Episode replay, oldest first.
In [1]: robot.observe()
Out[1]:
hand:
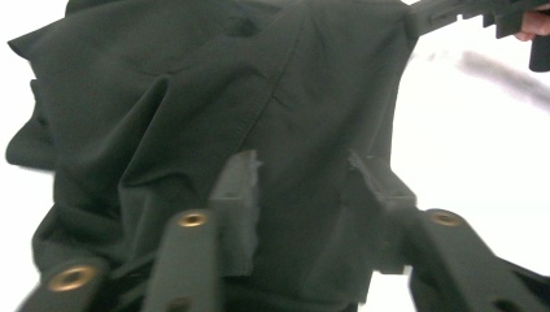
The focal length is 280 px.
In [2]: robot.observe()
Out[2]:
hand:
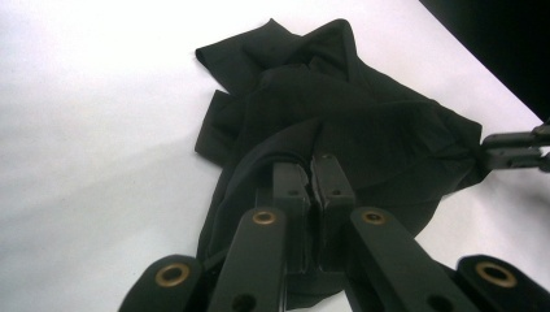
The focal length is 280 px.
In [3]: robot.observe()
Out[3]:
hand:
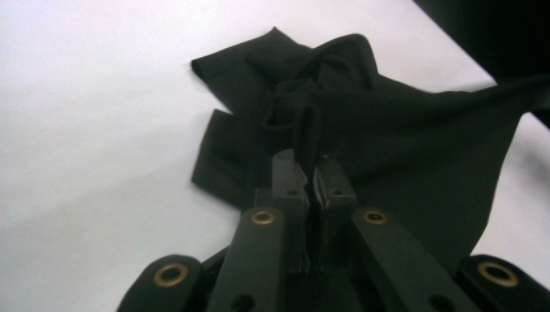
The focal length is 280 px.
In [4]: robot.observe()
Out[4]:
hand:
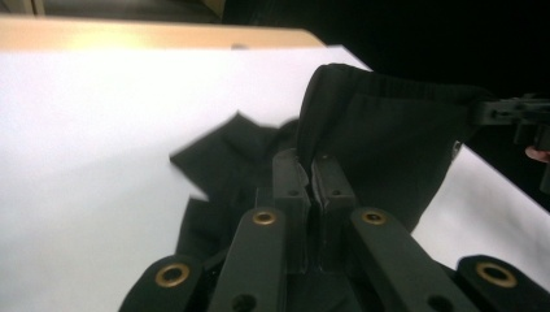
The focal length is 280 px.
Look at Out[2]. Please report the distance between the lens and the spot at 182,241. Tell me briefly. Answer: The camera is 15.0 centimeters from the spot at 182,241.
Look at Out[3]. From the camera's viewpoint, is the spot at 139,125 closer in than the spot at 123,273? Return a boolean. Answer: false
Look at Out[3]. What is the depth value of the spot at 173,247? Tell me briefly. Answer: The camera is 13.1 centimeters from the spot at 173,247.
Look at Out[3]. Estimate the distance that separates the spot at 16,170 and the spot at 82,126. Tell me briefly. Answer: approx 3.3 centimeters
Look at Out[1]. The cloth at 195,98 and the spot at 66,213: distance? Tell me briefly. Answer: Around 8.3 centimeters, point to point.
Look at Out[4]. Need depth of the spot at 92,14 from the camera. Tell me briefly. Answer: I'd estimate 146.3 centimeters.
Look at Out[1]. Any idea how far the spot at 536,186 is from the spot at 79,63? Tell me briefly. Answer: Estimated: 32.4 centimeters.
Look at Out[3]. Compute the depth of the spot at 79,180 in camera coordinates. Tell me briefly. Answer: 12.9 centimeters, roughly.
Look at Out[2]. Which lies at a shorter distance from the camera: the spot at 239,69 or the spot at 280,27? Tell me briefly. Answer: Looks like the spot at 239,69.
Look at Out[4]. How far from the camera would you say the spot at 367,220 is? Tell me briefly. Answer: It's 7.1 centimeters away.
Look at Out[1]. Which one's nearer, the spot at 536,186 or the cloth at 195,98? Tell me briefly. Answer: That would be the cloth at 195,98.
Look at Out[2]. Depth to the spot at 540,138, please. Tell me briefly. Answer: Looks like 25.9 centimeters.
